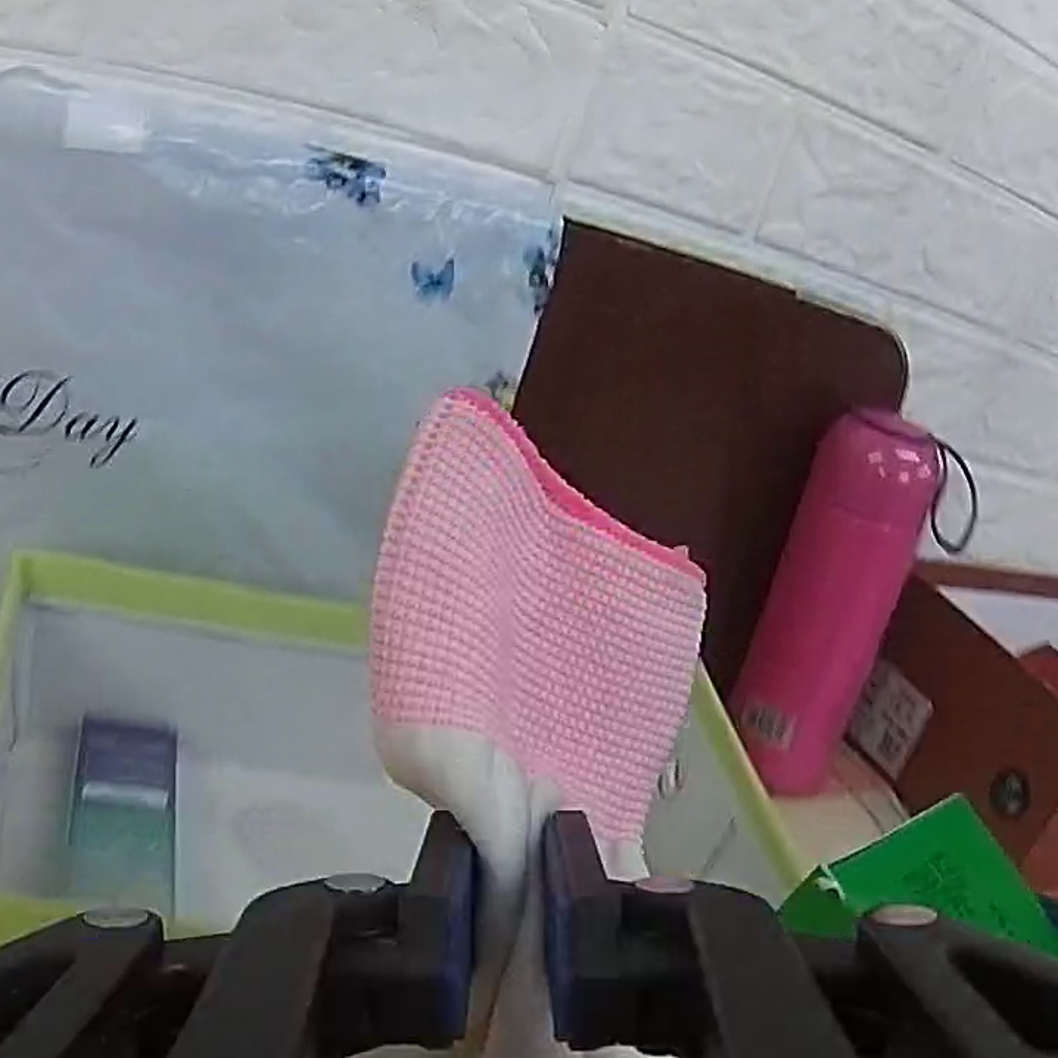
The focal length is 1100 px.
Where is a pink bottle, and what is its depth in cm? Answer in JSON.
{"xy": [873, 487], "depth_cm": 49.2}
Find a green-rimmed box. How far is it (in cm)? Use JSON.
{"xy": [258, 680], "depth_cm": 41.3}
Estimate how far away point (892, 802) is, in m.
0.570
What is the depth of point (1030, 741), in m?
0.502
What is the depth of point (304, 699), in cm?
42.2
